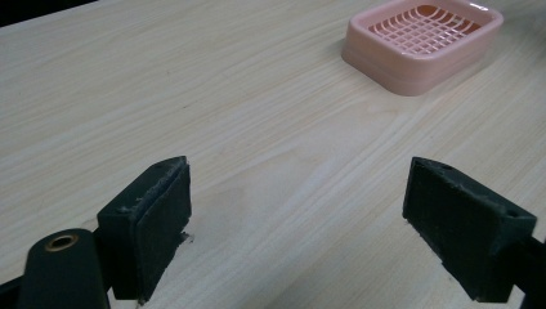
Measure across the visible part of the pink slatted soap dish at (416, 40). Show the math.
Real span ≈ 12.4 cm
Edge pixels: (344, 47), (487, 47)
Apparent span = 487 − 344 = 143 px
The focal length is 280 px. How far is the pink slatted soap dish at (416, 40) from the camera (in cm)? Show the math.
Depth = focal length × real span ÷ apparent span = 280 × 12.4 ÷ 143 = 24.3 cm
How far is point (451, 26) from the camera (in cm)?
26.8
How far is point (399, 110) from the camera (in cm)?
21.8
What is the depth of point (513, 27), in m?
0.289
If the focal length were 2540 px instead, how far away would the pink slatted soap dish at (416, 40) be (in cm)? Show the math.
Depth = focal length × real span ÷ apparent span = 2540 × 12.4 ÷ 143 = 220.3 cm
